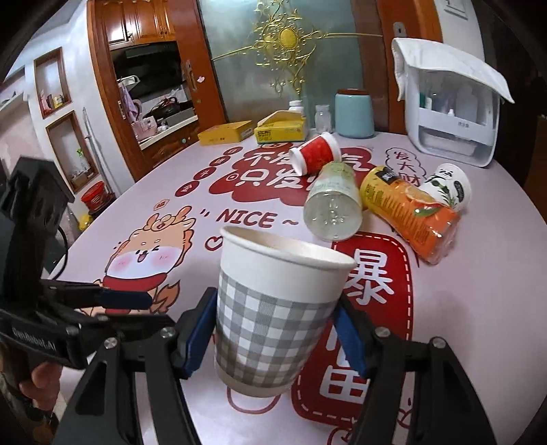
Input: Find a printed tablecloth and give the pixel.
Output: (239, 192)
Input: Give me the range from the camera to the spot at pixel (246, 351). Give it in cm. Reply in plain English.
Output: The distance between the lens and the spot at pixel (246, 351) is 8.5 centimetres.
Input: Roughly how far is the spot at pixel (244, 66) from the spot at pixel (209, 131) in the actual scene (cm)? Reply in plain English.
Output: The spot at pixel (209, 131) lies at a distance from the spot at pixel (244, 66) of about 27.9 centimetres.
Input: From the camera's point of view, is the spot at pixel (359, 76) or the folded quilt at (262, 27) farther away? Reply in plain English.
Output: I can't spot any folded quilt.
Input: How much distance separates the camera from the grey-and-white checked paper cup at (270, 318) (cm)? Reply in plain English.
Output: The distance from the camera to the grey-and-white checked paper cup at (270, 318) is 7.9 centimetres.
